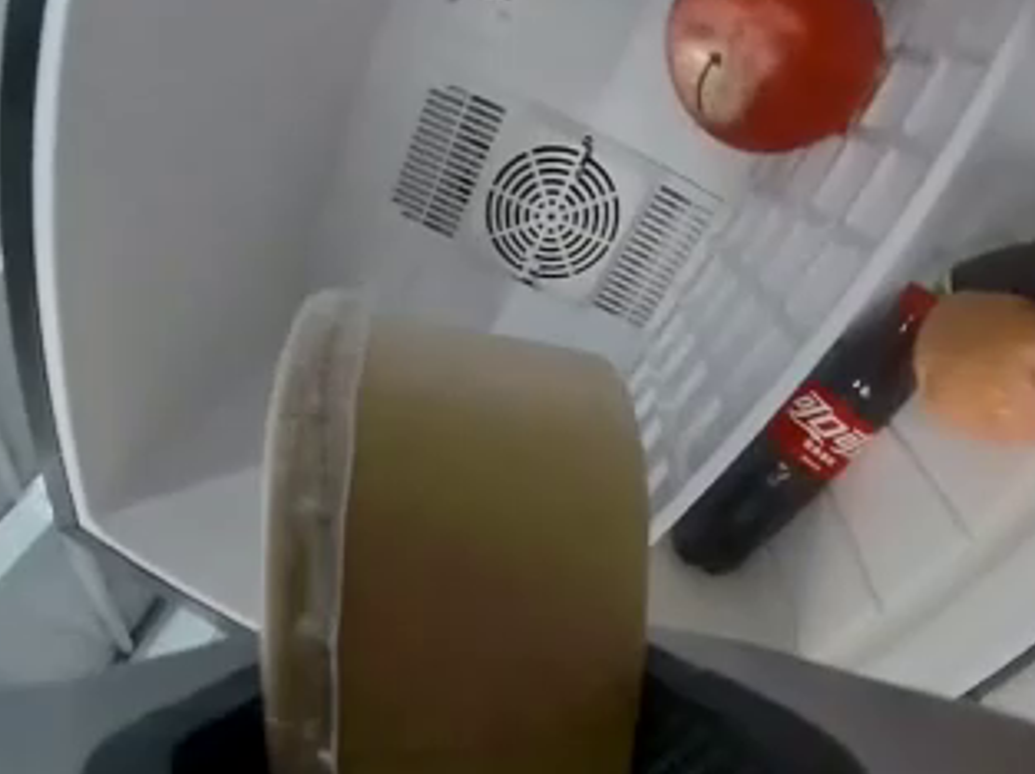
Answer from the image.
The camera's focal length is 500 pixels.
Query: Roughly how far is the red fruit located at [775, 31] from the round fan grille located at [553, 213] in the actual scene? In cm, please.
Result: 16.6
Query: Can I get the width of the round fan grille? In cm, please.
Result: 7.9
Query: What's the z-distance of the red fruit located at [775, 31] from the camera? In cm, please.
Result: 12.7
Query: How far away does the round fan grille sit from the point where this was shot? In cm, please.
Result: 28.5
